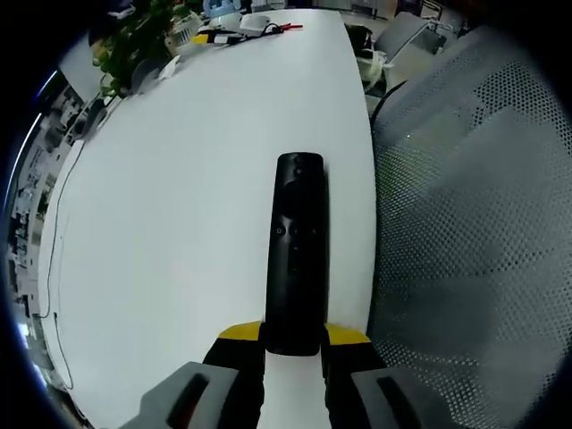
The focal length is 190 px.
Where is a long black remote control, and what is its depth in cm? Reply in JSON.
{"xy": [297, 281], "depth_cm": 10.6}
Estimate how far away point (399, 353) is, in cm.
9.9
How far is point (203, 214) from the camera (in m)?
0.148
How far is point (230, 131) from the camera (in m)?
0.172
